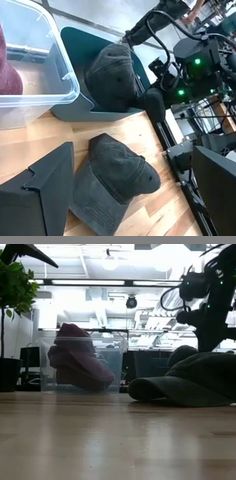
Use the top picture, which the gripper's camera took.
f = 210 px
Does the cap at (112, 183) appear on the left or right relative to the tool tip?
left
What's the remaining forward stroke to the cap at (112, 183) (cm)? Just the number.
27.0
